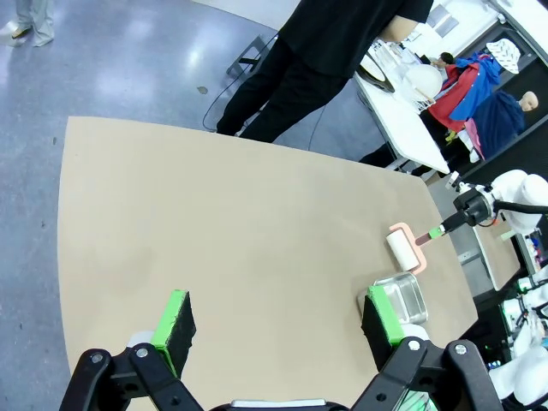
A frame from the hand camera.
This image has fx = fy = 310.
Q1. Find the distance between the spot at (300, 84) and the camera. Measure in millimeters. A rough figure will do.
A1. roughly 1121 millimeters

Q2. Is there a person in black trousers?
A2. Yes, someone in black trousers is standing beside the table.

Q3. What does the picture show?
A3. A robot gripper's view of a tan table with a paint roller and a clear container on it, with another robot arm and people nearby.

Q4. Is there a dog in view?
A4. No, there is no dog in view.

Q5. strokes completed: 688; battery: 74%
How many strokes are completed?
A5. 688 strokes

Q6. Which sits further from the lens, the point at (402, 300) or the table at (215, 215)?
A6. the point at (402, 300)

